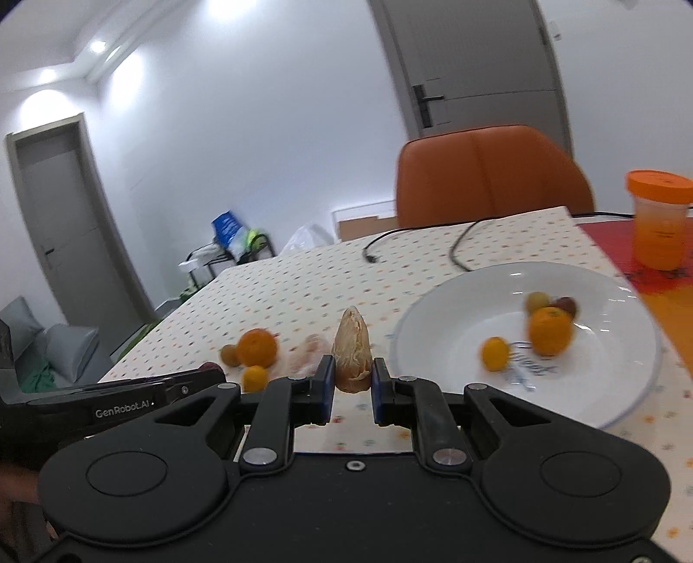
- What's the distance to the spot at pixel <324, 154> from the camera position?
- 1.71 m
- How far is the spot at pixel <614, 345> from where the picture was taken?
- 0.19 m
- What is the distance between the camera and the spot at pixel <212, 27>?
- 1.41 m
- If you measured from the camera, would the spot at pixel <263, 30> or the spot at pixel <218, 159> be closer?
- the spot at pixel <263, 30>
